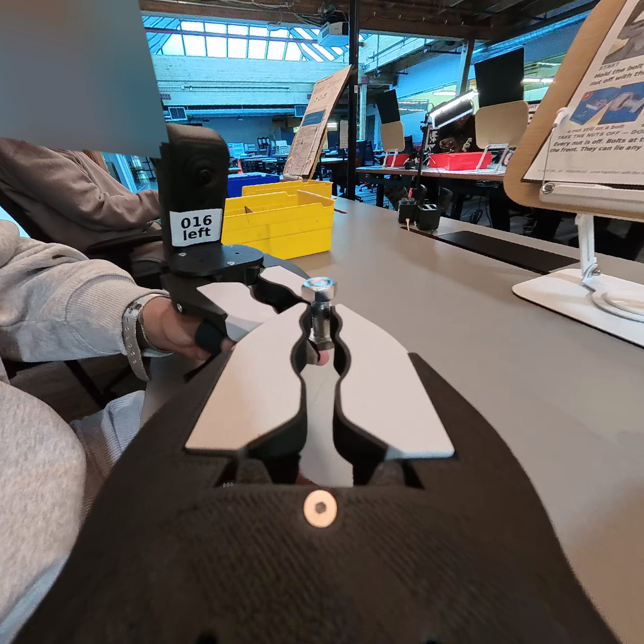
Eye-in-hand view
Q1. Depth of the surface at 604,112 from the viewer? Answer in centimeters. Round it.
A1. 28

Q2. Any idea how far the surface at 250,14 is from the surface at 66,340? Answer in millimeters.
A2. 6964

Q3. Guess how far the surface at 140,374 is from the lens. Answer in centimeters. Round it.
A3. 26

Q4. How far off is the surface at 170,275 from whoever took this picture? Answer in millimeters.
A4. 192

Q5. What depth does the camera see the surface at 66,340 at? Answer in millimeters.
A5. 281

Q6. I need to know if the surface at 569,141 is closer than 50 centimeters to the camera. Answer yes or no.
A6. Yes.

